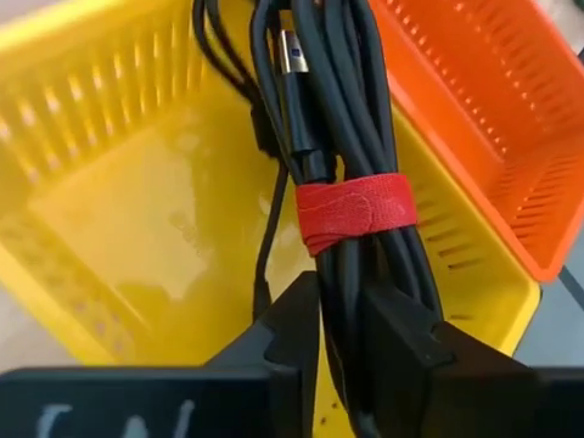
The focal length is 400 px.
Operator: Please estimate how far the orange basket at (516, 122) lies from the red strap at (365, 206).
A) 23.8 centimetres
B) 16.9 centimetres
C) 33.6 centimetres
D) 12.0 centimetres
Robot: B
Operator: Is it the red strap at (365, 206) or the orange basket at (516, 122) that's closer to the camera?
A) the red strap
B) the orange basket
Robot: A
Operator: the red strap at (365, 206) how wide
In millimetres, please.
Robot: 13 millimetres
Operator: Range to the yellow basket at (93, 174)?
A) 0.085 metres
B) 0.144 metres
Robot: B
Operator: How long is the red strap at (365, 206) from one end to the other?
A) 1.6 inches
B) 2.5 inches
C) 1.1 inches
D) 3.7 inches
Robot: C
